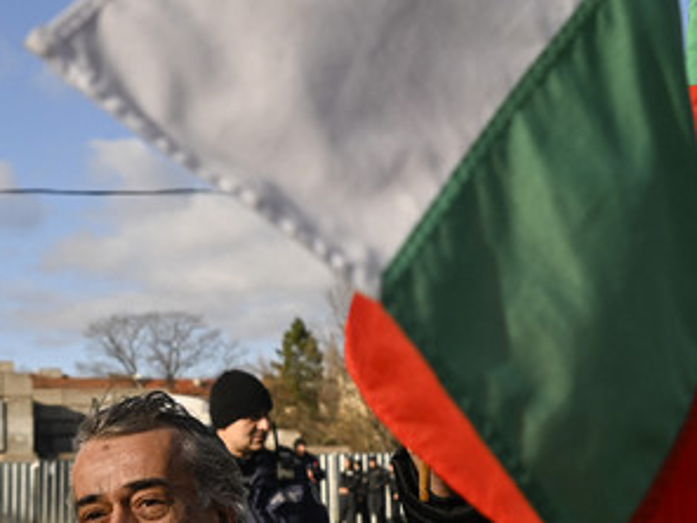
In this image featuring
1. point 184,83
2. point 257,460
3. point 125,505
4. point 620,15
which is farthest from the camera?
point 257,460

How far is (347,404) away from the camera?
2453 inches

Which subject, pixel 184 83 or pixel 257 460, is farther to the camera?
pixel 257 460

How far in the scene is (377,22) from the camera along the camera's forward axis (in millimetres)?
1551

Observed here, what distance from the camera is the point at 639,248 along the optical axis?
1.59 metres

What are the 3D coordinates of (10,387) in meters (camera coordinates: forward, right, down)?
(30.94, -7.56, 2.83)

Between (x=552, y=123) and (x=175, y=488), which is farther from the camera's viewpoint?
(x=175, y=488)

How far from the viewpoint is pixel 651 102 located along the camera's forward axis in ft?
5.51

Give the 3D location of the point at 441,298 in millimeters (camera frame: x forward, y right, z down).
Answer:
(1506, 97, 39)

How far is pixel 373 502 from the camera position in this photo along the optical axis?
106ft

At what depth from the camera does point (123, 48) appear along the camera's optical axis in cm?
140

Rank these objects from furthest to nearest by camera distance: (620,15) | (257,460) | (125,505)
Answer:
(257,460), (125,505), (620,15)

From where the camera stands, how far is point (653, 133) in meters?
1.66

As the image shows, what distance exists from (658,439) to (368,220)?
40 centimetres

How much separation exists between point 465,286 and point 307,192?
0.66 ft

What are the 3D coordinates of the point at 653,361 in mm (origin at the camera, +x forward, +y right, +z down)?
(1582, 333, 110)

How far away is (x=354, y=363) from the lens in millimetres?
1907

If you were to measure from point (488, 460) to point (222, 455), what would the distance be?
1151 mm

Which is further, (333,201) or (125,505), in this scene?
(125,505)

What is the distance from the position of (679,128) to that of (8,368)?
3191 cm

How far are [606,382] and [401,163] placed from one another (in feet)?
1.05

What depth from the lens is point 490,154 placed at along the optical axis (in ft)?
5.21

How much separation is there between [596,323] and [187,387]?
218ft
